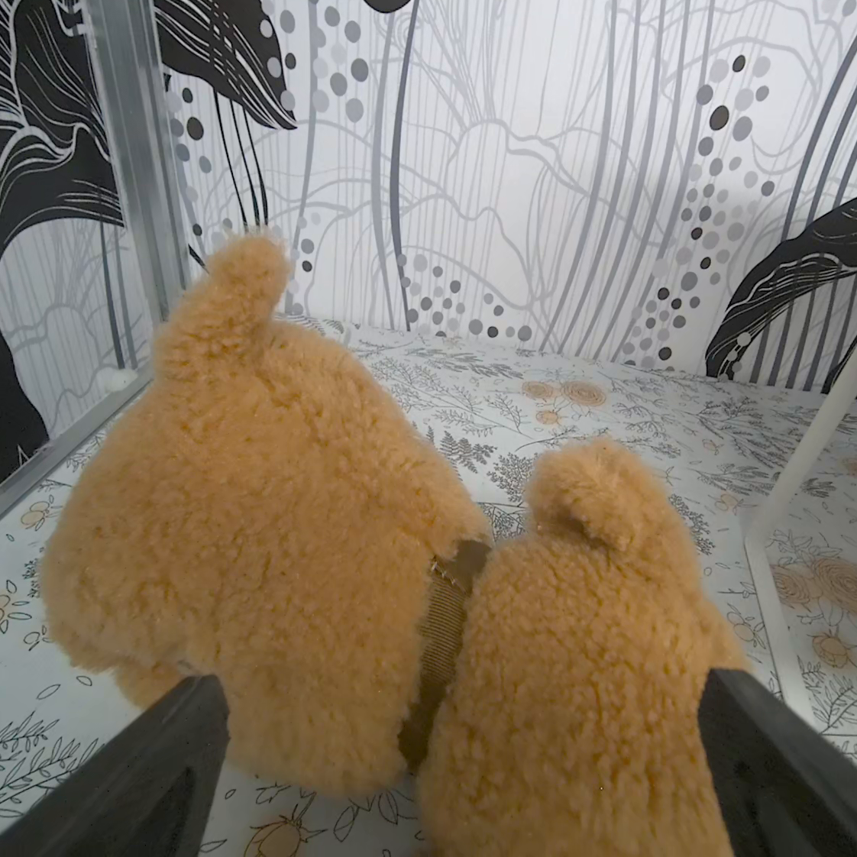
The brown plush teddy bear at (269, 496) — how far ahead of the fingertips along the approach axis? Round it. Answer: 2 in.
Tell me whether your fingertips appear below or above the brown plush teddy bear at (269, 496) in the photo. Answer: Below.
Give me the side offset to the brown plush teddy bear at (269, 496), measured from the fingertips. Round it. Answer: Left by 2 in.
